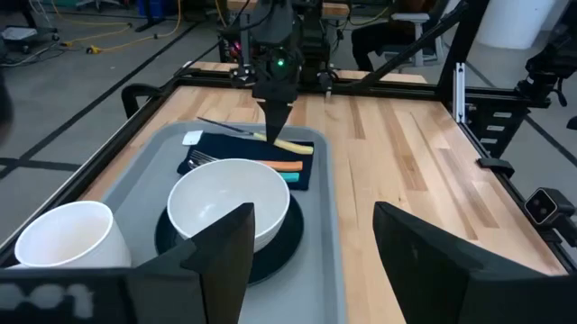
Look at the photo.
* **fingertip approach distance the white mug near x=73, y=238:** 7.4 inches
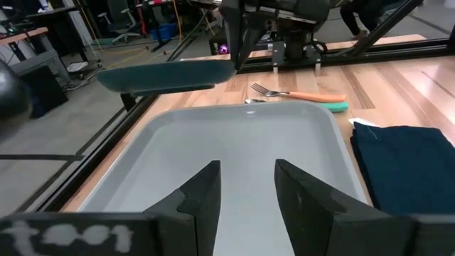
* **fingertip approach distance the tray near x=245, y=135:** 11.3 inches
